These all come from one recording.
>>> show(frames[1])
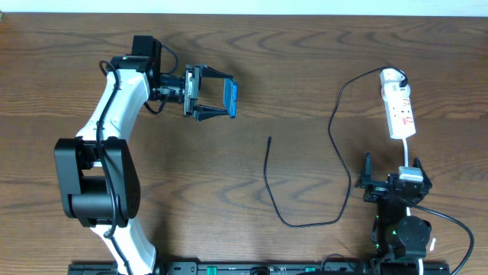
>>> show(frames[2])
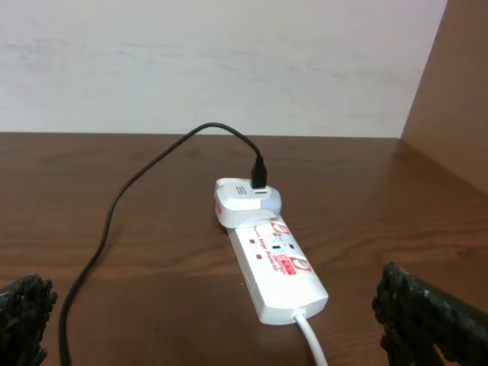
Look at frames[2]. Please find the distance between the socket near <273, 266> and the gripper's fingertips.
Around 23.1 cm
